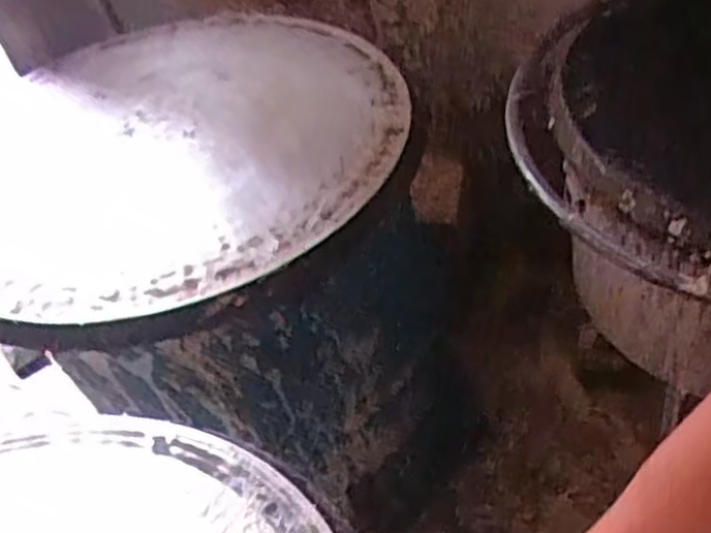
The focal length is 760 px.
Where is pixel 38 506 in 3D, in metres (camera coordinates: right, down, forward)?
(-0.279, 0.219, 0.727)

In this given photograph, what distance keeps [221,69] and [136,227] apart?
34.2 centimetres

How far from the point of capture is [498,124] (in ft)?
5.788

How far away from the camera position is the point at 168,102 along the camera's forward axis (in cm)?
117.3

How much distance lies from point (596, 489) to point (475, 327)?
0.424 metres

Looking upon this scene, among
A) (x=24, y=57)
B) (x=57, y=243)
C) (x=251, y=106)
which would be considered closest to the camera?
(x=57, y=243)

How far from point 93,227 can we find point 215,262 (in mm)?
175

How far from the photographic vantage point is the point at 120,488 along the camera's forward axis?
72.2 cm

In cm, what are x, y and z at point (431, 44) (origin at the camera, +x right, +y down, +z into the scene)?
(16.4, -44.1, 161.6)

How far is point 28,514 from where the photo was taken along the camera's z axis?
2.361 feet

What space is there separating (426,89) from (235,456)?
1175mm

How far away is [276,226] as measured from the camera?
36.43 inches

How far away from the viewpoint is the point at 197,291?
2.879ft

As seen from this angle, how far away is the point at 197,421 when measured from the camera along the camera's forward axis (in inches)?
42.54

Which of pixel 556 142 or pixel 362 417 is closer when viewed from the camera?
pixel 556 142

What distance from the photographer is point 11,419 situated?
1.791m

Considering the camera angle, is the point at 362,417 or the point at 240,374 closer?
the point at 240,374

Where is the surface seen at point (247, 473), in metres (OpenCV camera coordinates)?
(-0.096, 0.190, 0.704)

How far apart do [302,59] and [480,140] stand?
27.74 inches

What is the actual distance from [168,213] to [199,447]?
335 millimetres

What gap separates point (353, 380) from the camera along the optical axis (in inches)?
43.90

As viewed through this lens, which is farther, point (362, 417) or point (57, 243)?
point (362, 417)

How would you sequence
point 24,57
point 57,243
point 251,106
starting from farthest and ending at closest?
point 24,57
point 251,106
point 57,243
